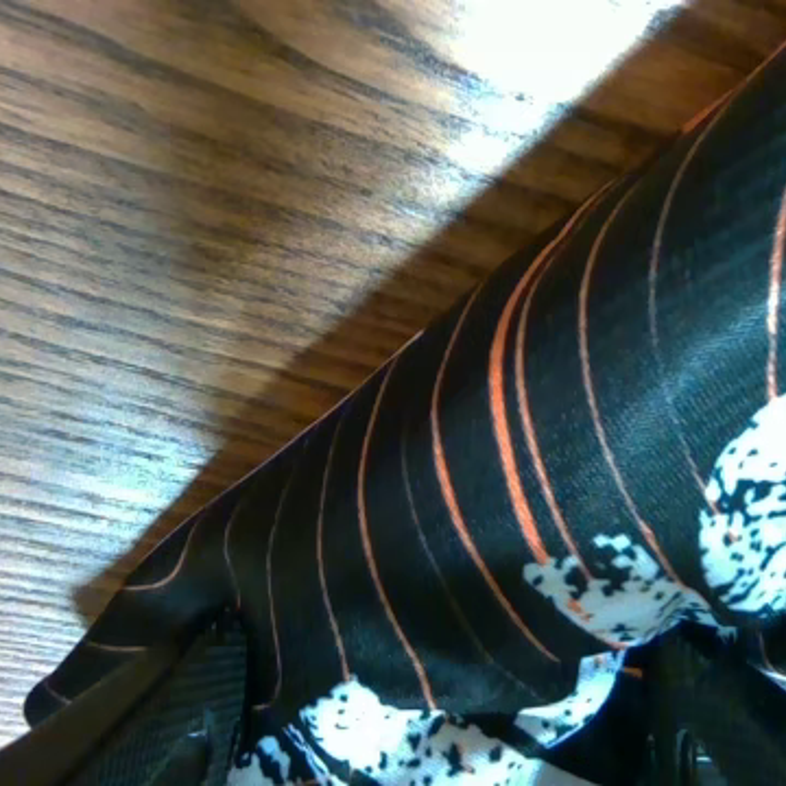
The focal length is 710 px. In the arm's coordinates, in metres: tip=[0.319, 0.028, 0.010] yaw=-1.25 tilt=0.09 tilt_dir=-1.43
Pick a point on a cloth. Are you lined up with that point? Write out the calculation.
Cloth: pixel (763, 426)
Spot straight below the gripper: (444, 646)
Gap right in the image ≈ 0.029 m
Gap up in the image ≈ 0.040 m
Image right, in the arm's axes = (cos(yaw), sin(yaw)) = (cos(-1.25), sin(-1.25)) = (0.315, -0.949)
Image up, in the arm's axes = (-sin(yaw), cos(yaw)) = (0.949, 0.315)
Move = gap right × image right + gap up × image up = 0.029 × (0.315, -0.949) + 0.040 × (0.949, 0.315) = (0.047, -0.015) m
New position = tip + move = (0.319, 0.028) + (0.047, -0.015) = (0.366, 0.013) m
Distance to move = √(0.047² + (-0.015)²) = 0.049 m
Lined up (within 0.02 m)? 0.049 ≥ 0.02, so no
